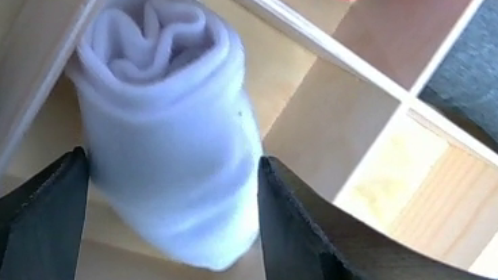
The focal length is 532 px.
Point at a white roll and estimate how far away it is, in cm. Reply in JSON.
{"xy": [168, 133], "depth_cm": 13.4}
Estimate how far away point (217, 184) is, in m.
0.145
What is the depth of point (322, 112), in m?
0.196
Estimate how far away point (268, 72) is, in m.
0.200
